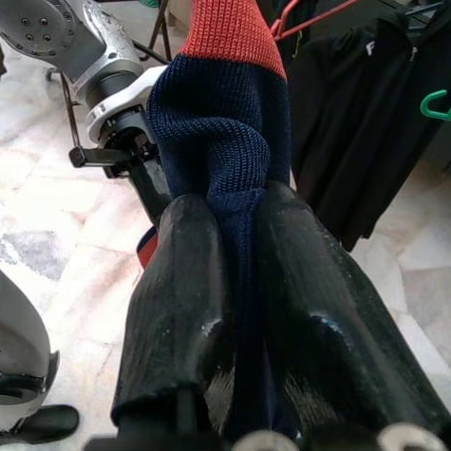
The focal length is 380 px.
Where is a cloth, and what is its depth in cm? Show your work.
Position in the image: (360, 83)
Edges: (304, 46), (427, 142)
Apparent size = √((427 - 304)² + (142 - 46)²) = 156 px
Real size ≈ 27.2 cm
Distance from the camera = focal length × real size / apparent size = 380 × 27.2 / 156 = 66.3 cm
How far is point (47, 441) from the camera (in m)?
0.726
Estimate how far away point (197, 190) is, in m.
0.090
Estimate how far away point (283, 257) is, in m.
0.064
